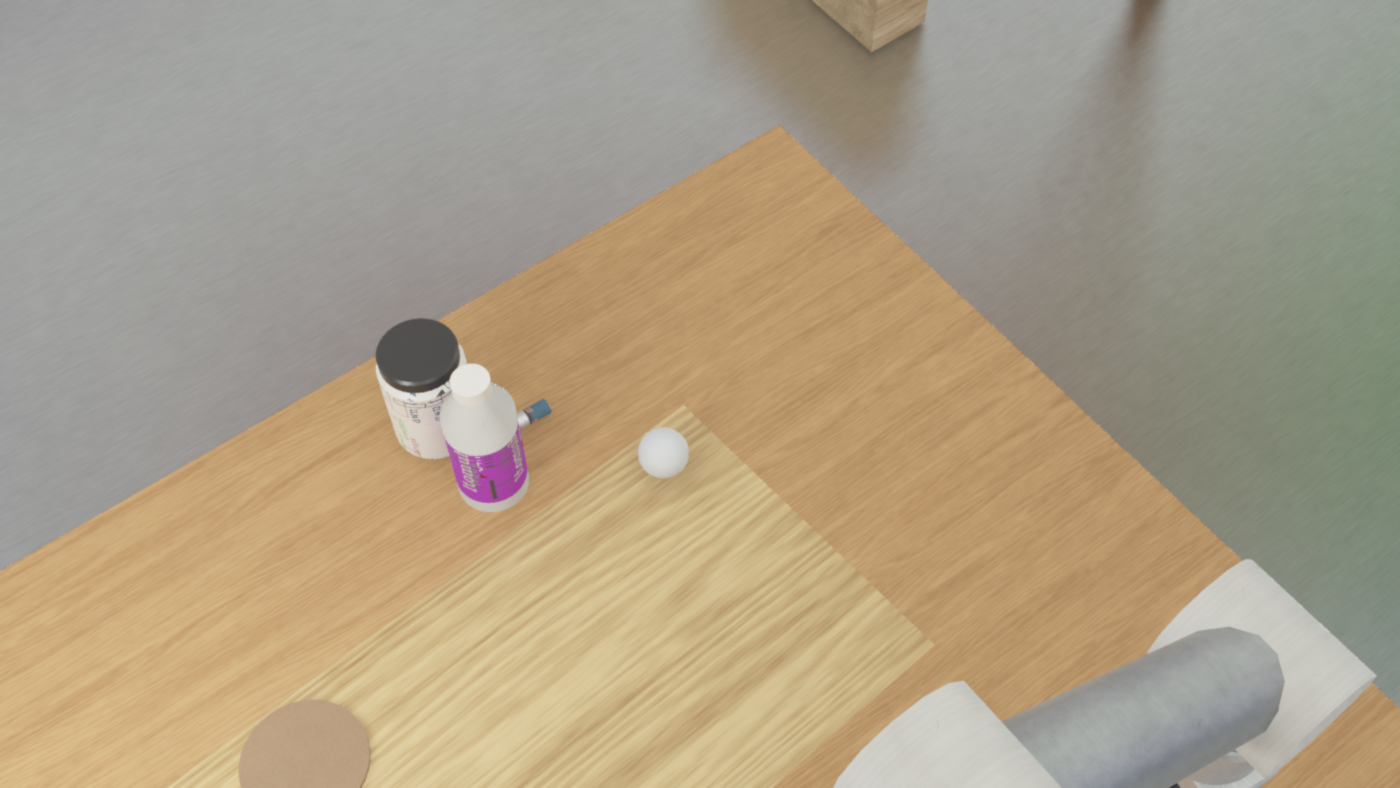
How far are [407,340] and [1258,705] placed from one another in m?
0.742

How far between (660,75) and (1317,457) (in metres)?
1.249

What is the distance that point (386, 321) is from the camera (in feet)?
7.898

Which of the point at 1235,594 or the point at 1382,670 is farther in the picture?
the point at 1382,670

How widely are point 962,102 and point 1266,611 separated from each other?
6.641 feet

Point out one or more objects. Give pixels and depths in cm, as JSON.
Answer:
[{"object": "ball", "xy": [663, 452], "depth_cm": 125.8}, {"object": "jar", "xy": [418, 381], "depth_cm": 120.8}]

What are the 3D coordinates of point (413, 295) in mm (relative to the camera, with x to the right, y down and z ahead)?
(-452, -155, 2435)

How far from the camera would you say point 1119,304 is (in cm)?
241.5

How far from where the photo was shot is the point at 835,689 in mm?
1186

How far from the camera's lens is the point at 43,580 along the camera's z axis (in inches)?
48.89

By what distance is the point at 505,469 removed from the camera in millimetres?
1228

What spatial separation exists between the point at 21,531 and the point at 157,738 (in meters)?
1.182

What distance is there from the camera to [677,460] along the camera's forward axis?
1.263 m

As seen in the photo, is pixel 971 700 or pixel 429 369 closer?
pixel 971 700

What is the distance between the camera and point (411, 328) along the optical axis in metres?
1.236

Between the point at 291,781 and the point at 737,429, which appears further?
the point at 737,429

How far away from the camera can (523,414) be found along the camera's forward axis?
1.309 meters

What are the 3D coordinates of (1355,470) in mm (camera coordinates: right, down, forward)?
(954, 111, 2247)
